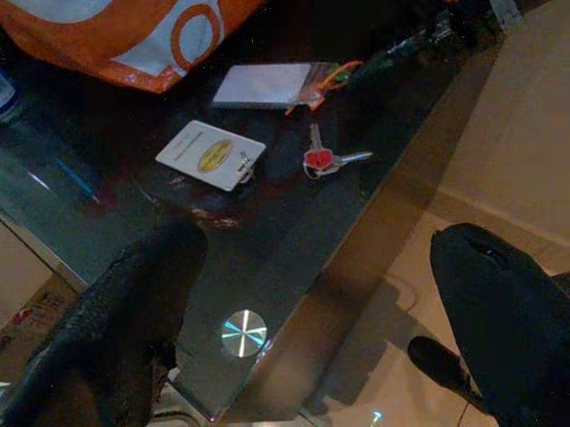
The camera's distance to pixel (325,173) comes out to 27.0 cm.
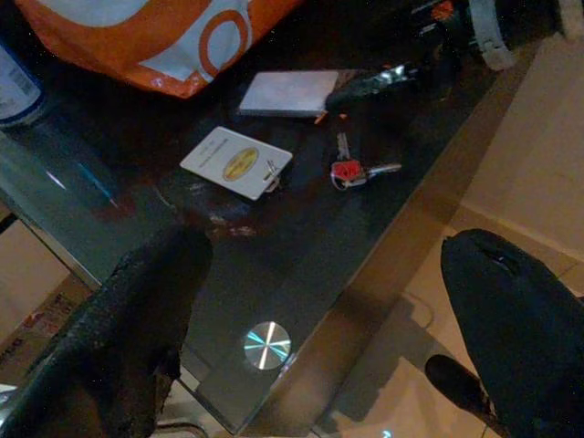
The camera's distance to pixel (338,411) comes out to 70.7 cm.
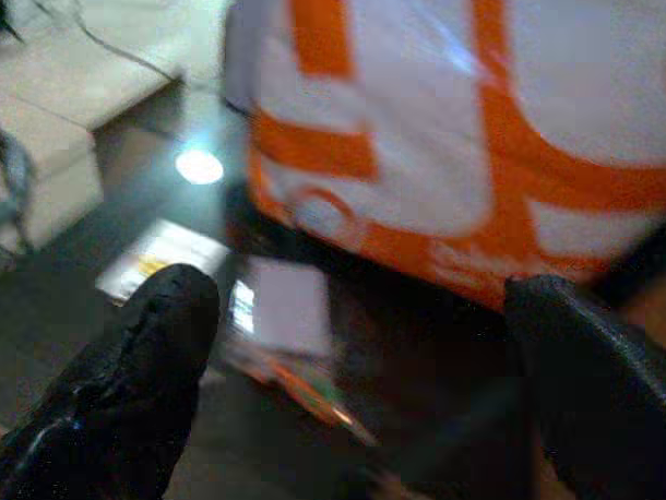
The camera's distance to pixel (120,201) comes out to 34.3 cm.
